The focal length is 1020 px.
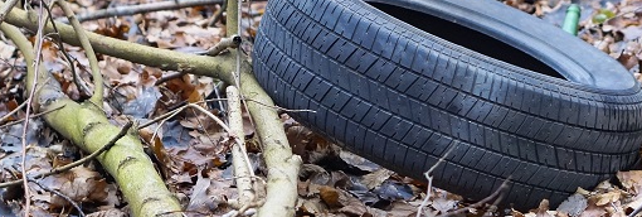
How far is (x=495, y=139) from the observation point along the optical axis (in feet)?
11.1

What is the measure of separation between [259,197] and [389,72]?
66 centimetres

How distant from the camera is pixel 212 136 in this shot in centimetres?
443

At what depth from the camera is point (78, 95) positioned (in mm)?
4846

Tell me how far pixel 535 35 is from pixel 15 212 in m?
2.24

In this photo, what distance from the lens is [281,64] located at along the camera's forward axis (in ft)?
12.3

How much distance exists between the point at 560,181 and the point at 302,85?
38.1 inches

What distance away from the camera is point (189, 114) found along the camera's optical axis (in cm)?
460

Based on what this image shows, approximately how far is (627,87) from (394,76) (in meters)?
0.95

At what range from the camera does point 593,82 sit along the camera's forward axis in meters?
3.88

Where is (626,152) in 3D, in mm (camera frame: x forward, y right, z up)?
(3682, 1113, -158)

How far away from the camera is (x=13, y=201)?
3.82m

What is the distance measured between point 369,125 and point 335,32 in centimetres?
34

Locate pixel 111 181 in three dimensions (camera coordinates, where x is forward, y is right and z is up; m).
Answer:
(3.98, -0.81, -0.28)

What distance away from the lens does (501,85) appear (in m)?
3.36

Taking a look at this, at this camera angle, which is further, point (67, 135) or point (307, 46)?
point (67, 135)

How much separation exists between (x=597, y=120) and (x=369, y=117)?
2.60ft

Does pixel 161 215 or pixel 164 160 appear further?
pixel 164 160

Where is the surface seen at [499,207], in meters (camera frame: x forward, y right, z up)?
(3.63, 0.64, -0.35)

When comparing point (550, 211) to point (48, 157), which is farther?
point (48, 157)

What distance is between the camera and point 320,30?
3.58 meters
